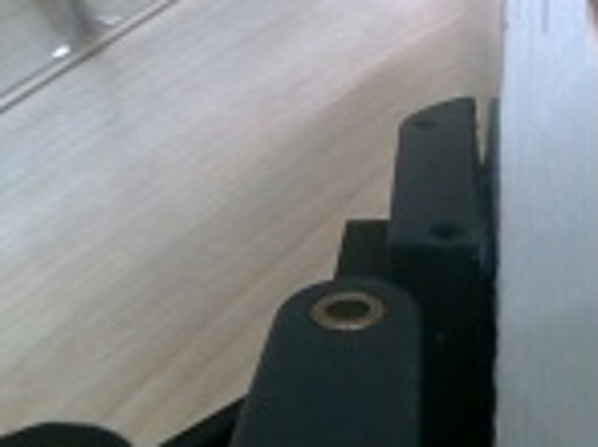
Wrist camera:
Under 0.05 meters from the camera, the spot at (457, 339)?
nope

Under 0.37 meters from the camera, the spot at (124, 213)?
yep

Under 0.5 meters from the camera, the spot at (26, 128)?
yep

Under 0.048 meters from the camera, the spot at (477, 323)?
nope

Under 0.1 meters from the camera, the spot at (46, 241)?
nope

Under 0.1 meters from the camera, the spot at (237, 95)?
nope

